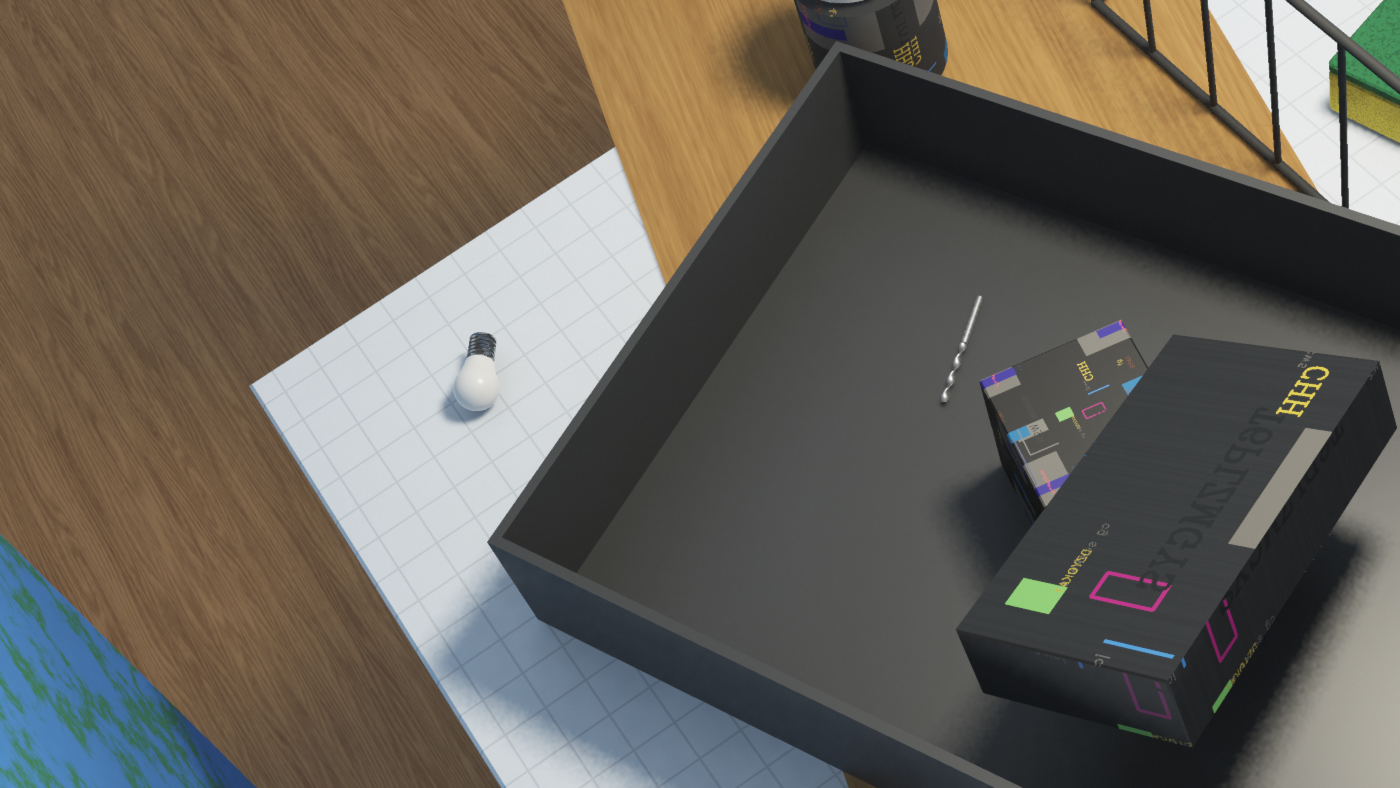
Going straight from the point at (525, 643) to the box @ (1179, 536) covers 12.8 in.
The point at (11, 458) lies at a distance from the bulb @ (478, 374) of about 43.0 in.
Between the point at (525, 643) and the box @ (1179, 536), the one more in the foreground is the box @ (1179, 536).
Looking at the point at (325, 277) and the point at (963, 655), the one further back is the point at (325, 277).
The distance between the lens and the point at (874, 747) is 37.2 in.
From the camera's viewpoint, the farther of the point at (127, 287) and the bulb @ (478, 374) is the point at (127, 287).
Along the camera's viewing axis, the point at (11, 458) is 82.7 in out.
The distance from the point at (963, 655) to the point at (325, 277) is 48.0 in.
